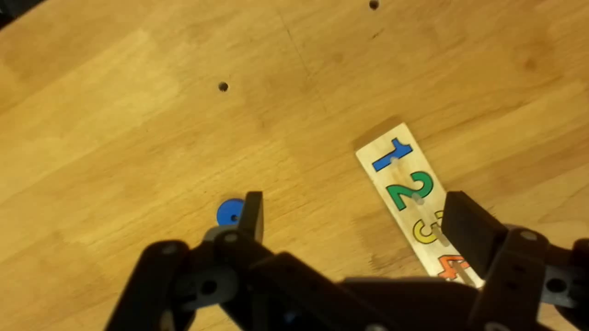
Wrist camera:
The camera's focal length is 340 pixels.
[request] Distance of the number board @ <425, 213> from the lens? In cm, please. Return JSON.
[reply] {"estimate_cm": 32.2}
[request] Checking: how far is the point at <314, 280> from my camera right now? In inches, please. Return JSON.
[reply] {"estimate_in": 3.4}
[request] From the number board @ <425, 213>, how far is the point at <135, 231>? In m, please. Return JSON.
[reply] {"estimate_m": 0.302}
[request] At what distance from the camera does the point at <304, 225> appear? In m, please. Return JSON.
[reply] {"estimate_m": 0.347}
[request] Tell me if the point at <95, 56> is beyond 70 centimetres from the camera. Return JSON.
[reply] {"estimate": false}
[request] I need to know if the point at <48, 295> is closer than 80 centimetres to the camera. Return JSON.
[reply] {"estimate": true}
